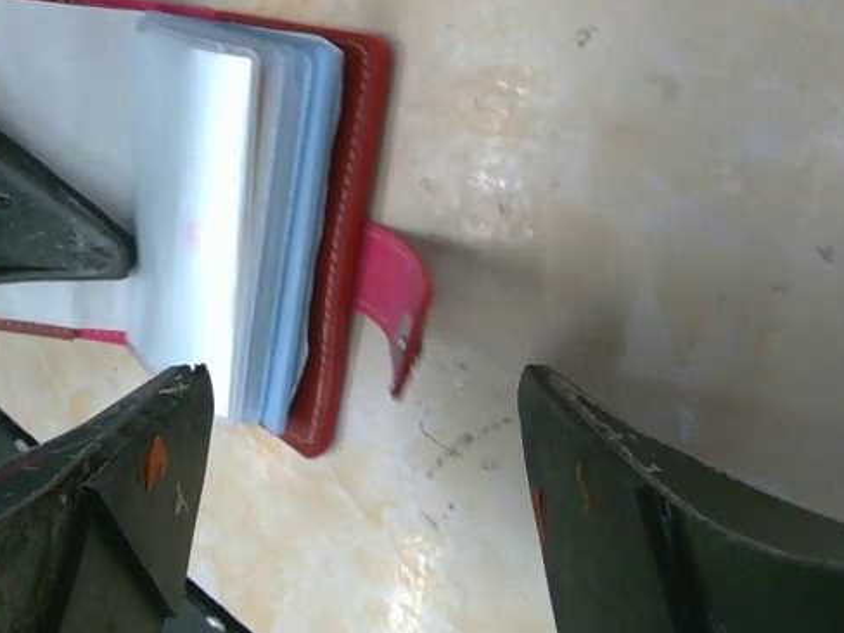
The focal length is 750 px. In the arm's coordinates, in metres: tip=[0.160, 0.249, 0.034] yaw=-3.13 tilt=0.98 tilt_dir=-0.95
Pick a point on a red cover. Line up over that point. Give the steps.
Red cover: at (372, 281)
Where the gripper would land: (431, 360)
Error right in the image: about -0.016 m
Error up in the image: about 0.017 m
Image right, in the arm's axes = (cos(yaw), sin(yaw)) = (cos(-3.13), sin(-3.13)) = (-1.000, -0.012)
Image up, in the arm's axes = (-sin(yaw), cos(yaw)) = (0.012, -1.000)
Move = error right * image right + error up * image up = -0.016 * (-1.000, -0.012) + 0.017 * (0.012, -1.000) = (0.016, -0.017) m
Goal = tip + move = (0.160, 0.249) + (0.016, -0.017) = (0.176, 0.232) m
Distance to move = sqrt(0.016^2 + (-0.017)^2) = 0.023 m
Lined up to begin with (within 0.02 m)? 0.023 >= 0.02, so no
